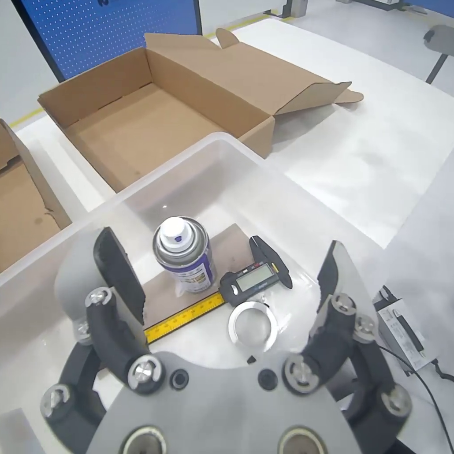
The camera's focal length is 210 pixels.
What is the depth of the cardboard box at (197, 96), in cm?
42.2
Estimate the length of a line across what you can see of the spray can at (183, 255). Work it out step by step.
Physical span ≈ 4.0 cm
Endpoints: (168, 270), (207, 235)
Span in the image = √((207 − 168)² + (270 − 235)²) = 52 px
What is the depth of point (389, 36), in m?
2.269
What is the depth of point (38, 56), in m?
1.490
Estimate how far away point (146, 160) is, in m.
0.331
